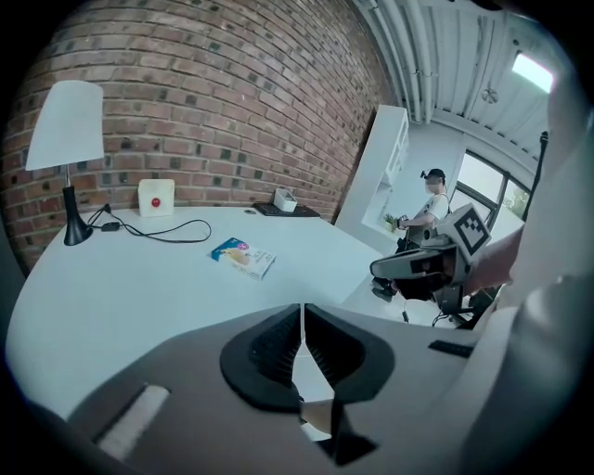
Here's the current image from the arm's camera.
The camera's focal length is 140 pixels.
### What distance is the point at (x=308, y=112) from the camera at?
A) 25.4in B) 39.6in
A)

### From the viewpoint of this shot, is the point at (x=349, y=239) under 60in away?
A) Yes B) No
A)

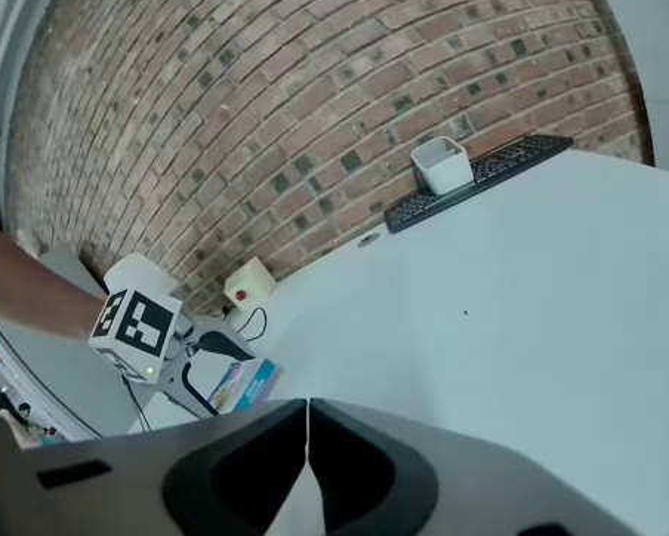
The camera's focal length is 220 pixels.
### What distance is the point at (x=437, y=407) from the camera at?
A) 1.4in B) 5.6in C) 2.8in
B)

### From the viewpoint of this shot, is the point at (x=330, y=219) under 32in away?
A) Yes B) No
A)

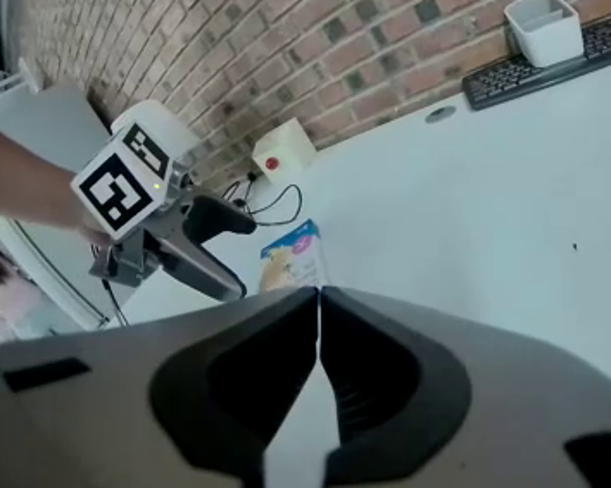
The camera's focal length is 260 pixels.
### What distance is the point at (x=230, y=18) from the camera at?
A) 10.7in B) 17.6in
B)

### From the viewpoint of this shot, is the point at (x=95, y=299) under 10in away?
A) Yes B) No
B)

